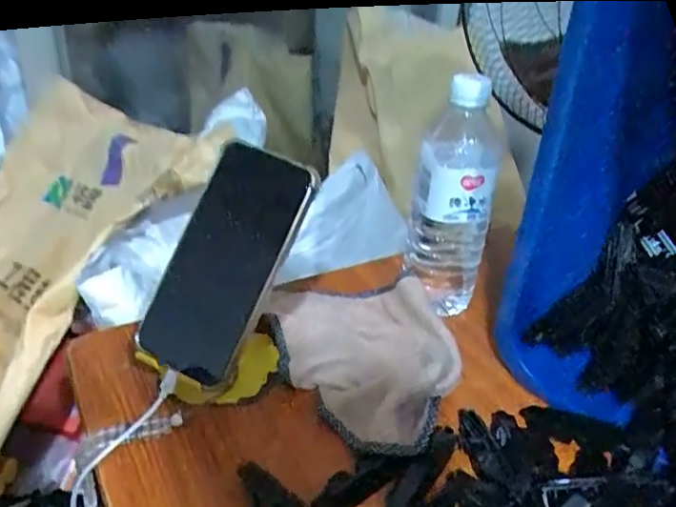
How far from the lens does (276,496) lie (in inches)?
14.60

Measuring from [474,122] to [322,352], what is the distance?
220 millimetres

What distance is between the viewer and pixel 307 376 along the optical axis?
451 mm

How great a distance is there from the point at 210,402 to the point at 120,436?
66 mm

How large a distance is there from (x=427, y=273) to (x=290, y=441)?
0.660 ft

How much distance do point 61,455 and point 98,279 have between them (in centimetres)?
25.2

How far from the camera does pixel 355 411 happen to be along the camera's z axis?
423mm

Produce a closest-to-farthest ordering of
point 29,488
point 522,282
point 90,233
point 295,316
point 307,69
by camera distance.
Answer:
point 522,282, point 295,316, point 29,488, point 90,233, point 307,69

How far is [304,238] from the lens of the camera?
0.777m

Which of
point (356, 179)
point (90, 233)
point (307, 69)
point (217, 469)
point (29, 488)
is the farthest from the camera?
point (307, 69)

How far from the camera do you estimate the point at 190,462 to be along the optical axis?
16.14 inches

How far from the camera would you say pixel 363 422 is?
41.3 cm

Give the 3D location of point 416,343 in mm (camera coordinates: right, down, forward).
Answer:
(61, 70, 466)

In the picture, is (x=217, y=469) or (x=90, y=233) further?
(x=90, y=233)

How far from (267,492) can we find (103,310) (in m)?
0.304

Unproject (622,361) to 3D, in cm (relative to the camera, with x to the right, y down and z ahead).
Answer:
(22.1, 8.4, 46.7)

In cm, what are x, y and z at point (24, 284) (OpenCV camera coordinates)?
(-46.4, 4.6, 88.7)

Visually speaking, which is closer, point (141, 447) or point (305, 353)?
point (141, 447)

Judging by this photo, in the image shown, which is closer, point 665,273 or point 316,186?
point 316,186

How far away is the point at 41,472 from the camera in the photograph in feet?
2.283

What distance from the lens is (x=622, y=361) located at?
0.467 meters

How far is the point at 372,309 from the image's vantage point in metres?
0.543

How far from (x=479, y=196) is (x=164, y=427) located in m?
0.303
